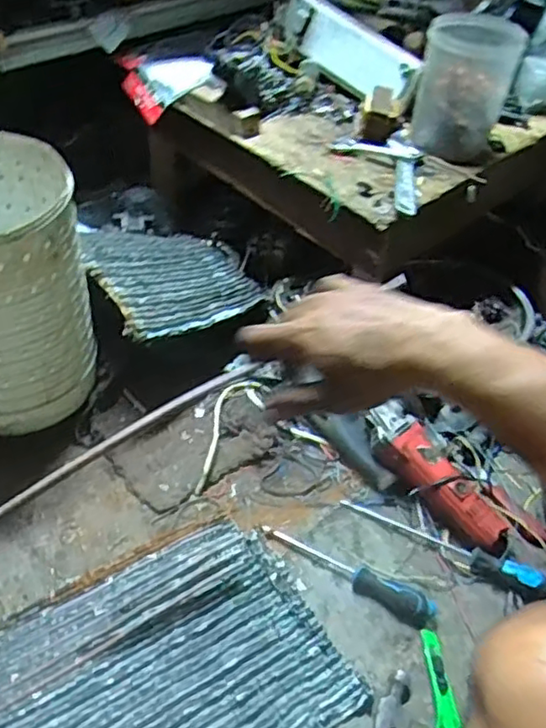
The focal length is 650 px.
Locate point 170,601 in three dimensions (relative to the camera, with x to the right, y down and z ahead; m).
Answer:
(-0.133, 0.307, 0.833)

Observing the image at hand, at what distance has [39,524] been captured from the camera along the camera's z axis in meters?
0.92

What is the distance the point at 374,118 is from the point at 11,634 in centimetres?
93.6

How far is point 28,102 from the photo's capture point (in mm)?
1284

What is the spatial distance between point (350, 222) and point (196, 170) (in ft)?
1.67

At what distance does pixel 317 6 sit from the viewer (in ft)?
3.88

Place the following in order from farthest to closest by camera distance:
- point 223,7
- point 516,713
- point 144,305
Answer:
point 223,7 → point 144,305 → point 516,713

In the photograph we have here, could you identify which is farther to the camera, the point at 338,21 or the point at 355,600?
the point at 338,21

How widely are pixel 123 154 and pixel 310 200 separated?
488mm

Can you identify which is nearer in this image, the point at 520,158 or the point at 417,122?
the point at 417,122

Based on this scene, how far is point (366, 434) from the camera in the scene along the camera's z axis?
3.373 feet

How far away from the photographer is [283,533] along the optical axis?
92.5cm

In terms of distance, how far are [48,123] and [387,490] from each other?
962mm

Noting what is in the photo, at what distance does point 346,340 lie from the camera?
42.9cm

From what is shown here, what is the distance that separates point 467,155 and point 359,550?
64.1 centimetres

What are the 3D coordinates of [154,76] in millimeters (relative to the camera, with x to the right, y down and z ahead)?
(-201, -485, 1124)

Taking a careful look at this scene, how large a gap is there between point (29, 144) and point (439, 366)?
2.377ft

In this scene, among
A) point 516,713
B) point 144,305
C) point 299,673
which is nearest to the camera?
point 516,713

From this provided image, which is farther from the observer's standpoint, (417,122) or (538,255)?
(538,255)

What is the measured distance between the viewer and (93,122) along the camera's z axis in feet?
4.29

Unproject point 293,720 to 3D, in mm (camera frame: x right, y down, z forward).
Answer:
(24, 418, 751)

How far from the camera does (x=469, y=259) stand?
145.8 centimetres

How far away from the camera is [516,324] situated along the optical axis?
1158 mm
